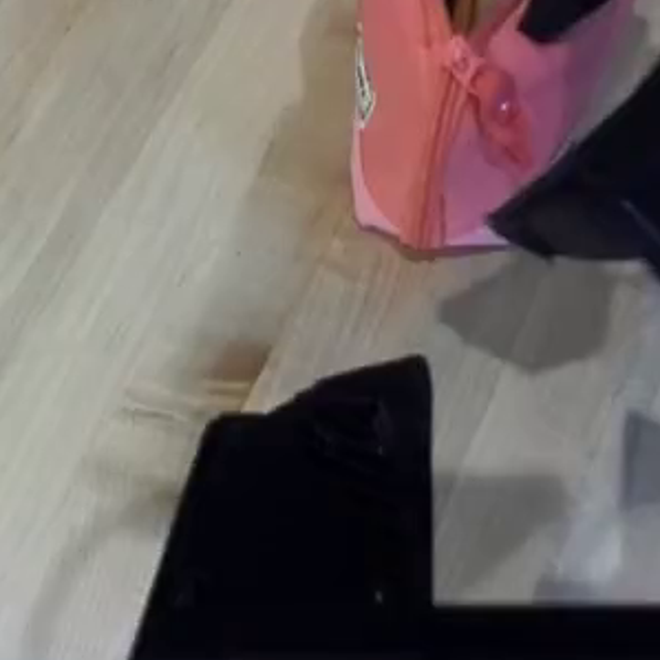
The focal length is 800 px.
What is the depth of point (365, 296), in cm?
34.4
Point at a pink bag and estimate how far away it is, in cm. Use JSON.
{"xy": [471, 100], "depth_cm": 27.4}
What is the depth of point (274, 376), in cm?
33.1
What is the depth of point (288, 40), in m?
0.372
